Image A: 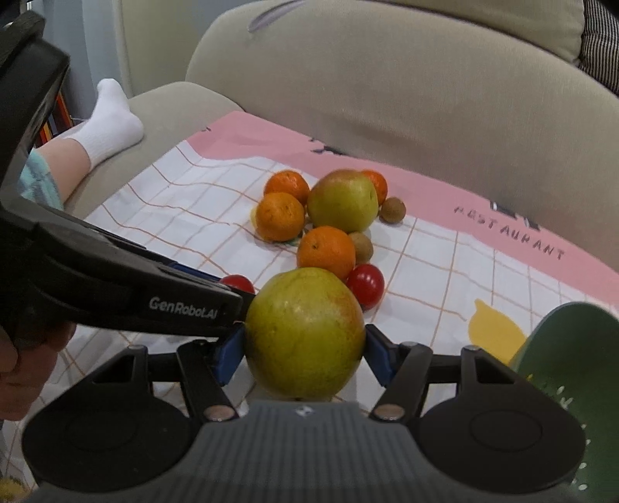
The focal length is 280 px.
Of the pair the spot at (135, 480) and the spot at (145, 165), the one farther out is the spot at (145, 165).
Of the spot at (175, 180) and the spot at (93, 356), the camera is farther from the spot at (175, 180).
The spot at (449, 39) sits 30 centimetres from the camera.
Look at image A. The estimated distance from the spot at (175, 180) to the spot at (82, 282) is 37 centimetres.
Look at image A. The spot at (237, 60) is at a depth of 47 centimetres.
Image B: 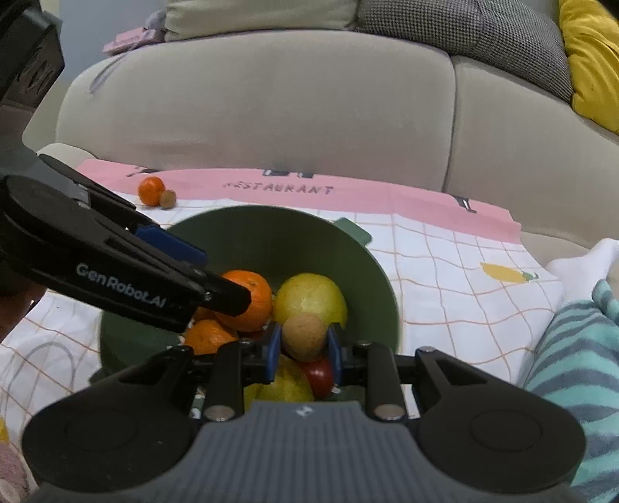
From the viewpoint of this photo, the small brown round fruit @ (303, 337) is 14 centimetres away.
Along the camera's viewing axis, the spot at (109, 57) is 52 centimetres out.
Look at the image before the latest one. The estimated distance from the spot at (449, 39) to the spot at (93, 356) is 57 centimetres.
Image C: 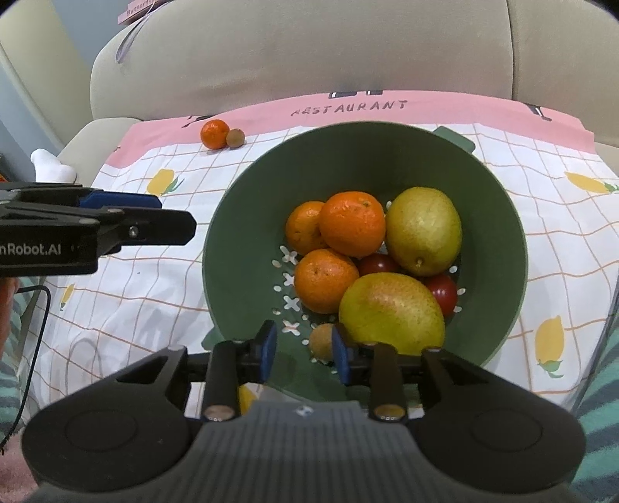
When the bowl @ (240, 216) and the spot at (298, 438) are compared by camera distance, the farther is the bowl @ (240, 216).
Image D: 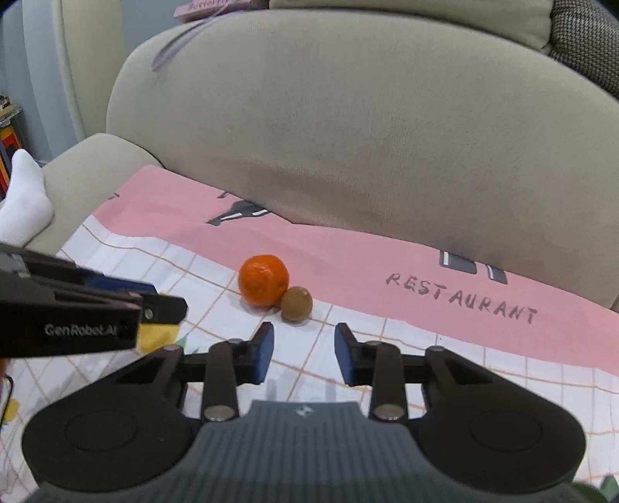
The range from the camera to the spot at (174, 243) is 30 centimetres.
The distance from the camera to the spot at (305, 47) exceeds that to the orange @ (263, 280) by 5 centimetres.
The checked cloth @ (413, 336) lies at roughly 23 centimetres from the camera.
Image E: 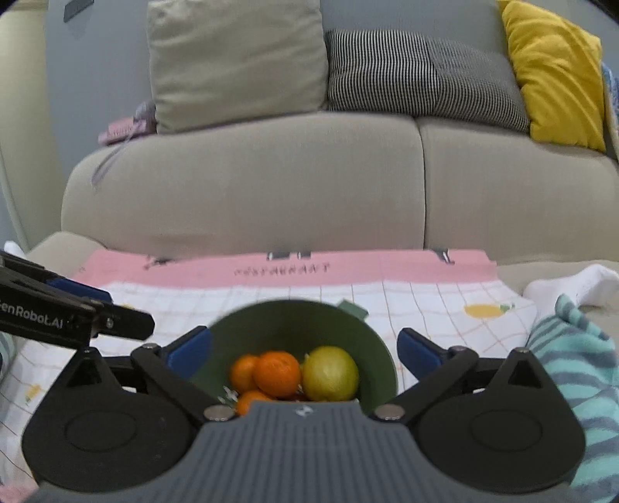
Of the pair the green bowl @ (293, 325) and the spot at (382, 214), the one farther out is the spot at (382, 214).
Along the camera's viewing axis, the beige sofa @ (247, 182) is 56 centimetres out.
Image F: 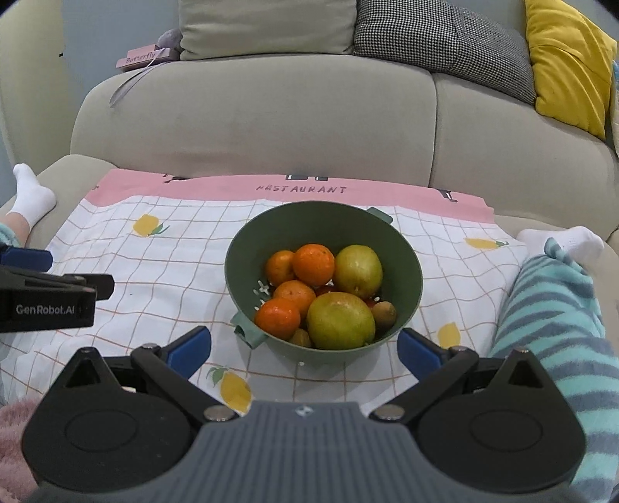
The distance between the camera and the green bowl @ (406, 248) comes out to 31 centimetres.
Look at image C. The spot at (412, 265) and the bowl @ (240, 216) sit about 12 centimetres from each other.
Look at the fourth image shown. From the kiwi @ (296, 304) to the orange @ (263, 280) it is 3 centimetres.
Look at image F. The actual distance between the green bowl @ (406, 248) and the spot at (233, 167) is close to 44 centimetres.
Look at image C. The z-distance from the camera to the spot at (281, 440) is 5 centimetres.
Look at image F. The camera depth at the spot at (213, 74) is 53 centimetres.
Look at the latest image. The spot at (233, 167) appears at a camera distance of 60 centimetres.
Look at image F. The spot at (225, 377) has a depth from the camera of 26 centimetres.
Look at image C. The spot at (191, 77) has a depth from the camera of 46 centimetres.
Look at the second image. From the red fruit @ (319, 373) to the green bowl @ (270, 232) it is 13 centimetres.
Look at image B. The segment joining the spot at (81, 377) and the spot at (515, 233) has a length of 59 centimetres.
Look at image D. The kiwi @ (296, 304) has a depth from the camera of 23 centimetres.
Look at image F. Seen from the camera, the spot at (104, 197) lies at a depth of 53 centimetres.
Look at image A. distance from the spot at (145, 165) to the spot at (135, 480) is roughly 44 centimetres
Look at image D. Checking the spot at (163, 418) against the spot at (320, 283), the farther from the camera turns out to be the spot at (320, 283).
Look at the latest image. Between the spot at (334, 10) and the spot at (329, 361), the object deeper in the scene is the spot at (334, 10).
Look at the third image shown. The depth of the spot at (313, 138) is 21 centimetres.
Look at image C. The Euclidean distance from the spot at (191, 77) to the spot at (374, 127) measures 45 centimetres.
